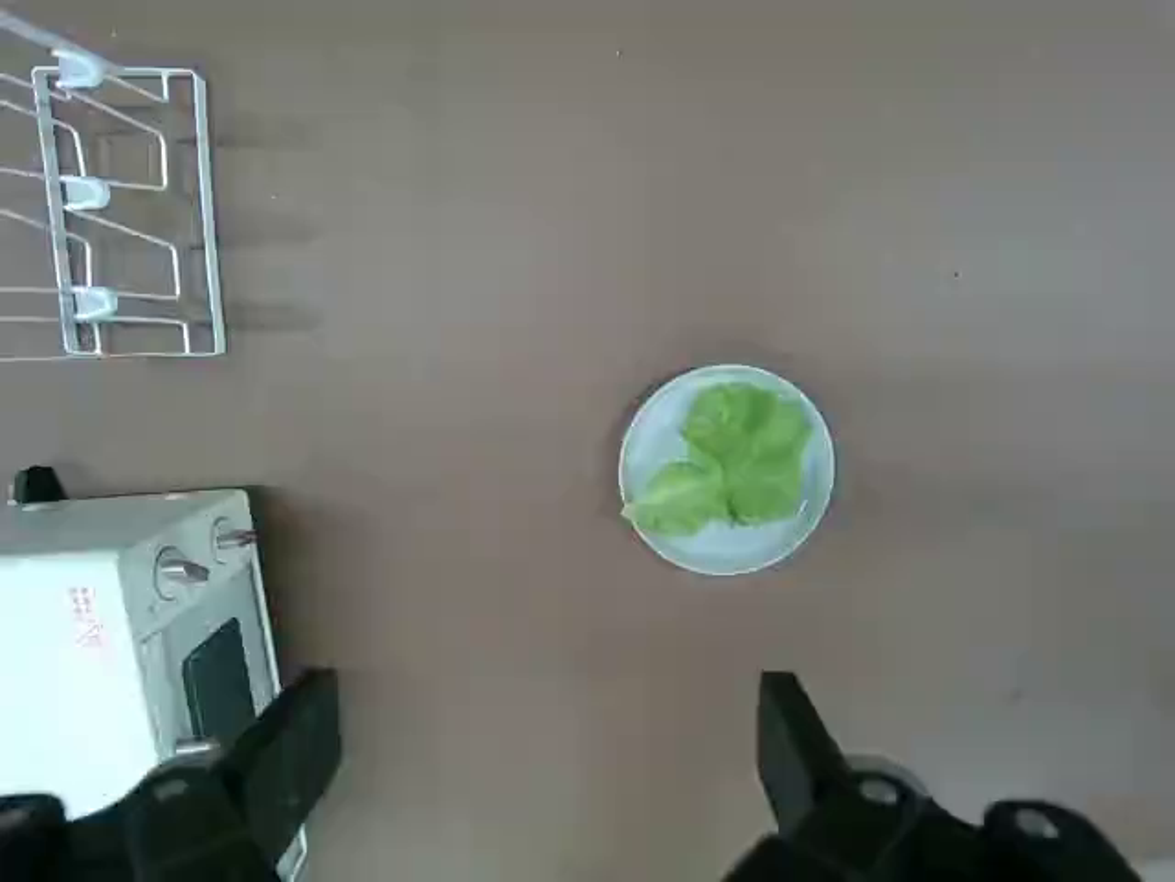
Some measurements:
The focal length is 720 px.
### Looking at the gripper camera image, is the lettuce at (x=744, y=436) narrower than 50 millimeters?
no

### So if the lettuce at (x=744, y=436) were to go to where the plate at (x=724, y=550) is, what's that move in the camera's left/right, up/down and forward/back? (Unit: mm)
left by 14 millimeters, down by 102 millimeters, forward by 21 millimeters

